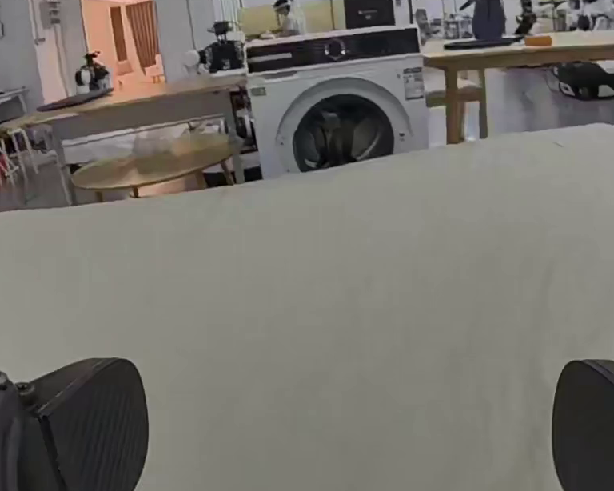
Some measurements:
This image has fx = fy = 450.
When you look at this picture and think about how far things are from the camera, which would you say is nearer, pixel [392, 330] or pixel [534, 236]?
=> pixel [392, 330]
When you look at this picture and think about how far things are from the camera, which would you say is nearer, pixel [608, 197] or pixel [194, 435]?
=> pixel [194, 435]
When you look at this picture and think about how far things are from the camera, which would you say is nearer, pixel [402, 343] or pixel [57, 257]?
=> pixel [402, 343]
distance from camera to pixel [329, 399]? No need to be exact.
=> 40 cm
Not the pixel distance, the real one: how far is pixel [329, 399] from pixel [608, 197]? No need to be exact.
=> 56 cm
